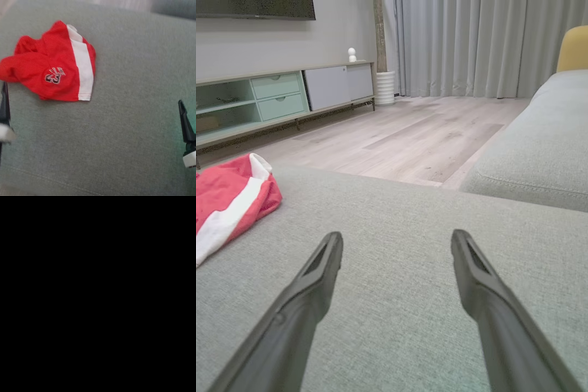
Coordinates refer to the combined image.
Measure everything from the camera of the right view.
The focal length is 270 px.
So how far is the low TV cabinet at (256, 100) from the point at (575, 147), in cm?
I'd say 203.6 cm.

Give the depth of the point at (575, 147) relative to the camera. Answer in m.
About 0.502 m.

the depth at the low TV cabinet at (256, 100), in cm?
The camera is 195.0 cm from the low TV cabinet at (256, 100).

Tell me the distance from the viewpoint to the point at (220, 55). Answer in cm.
The camera is 200.3 cm from the point at (220, 55).

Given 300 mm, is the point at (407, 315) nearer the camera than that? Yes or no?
Yes

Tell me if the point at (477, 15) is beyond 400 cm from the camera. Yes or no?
No

